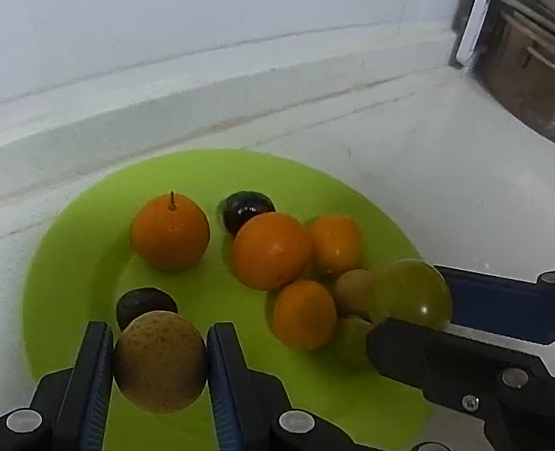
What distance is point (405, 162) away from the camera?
365 mm

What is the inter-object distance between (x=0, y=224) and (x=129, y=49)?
13.5 cm

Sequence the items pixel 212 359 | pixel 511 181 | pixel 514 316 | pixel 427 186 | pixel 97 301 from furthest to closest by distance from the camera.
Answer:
pixel 511 181
pixel 427 186
pixel 97 301
pixel 514 316
pixel 212 359

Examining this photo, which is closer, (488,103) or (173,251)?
(173,251)

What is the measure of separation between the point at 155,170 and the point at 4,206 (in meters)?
0.098

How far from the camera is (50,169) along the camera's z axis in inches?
10.24

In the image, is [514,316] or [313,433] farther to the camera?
[514,316]

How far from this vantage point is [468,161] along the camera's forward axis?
0.392 metres

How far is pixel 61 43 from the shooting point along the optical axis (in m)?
0.226

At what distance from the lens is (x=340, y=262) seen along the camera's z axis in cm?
24.4

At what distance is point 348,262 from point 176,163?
4.69 inches

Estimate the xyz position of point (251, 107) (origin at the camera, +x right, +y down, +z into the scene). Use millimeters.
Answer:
(-18, -91, 350)

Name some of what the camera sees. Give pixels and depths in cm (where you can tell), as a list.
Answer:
- steel pot [547,84]
- brown speckled round fruit [160,370]: 10.3 cm
- lime-green plate [59,310]: 19.4 cm

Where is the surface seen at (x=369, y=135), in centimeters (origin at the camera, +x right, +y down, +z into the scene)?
(8.0, -7.4, 38.0)

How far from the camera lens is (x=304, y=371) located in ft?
0.707

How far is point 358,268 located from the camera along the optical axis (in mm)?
242

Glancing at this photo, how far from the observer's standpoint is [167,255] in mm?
224

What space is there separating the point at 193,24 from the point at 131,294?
0.610ft
